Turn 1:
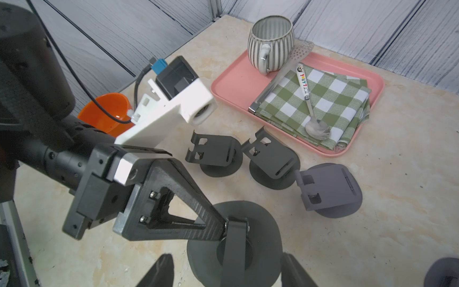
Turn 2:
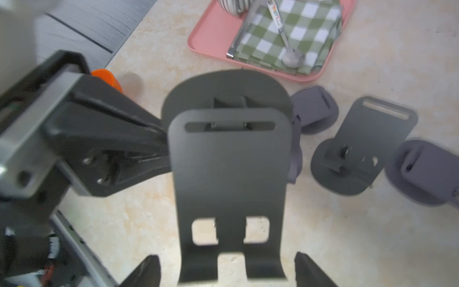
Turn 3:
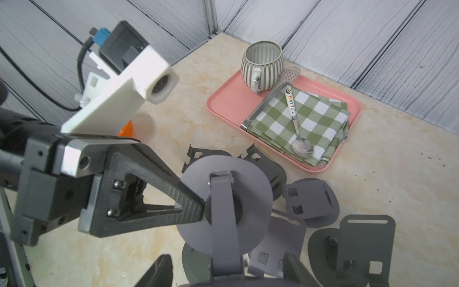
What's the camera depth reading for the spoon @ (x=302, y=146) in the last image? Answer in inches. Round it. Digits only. 13
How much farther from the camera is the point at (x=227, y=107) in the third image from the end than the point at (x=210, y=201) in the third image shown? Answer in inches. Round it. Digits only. 10
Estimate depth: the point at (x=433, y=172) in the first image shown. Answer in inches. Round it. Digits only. 10
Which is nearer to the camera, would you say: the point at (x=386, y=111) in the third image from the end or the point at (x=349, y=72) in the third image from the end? point at (x=386, y=111) in the third image from the end
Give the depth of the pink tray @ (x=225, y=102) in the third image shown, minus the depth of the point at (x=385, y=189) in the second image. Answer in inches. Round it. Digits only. 8
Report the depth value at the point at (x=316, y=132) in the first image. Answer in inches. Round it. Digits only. 12
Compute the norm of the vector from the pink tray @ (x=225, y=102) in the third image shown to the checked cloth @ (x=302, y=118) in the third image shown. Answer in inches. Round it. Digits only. 7
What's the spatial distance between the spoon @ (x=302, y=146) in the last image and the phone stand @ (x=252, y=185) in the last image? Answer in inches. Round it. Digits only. 9
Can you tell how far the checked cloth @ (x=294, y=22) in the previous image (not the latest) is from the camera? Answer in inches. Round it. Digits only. 14
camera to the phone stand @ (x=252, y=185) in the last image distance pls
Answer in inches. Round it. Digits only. 6
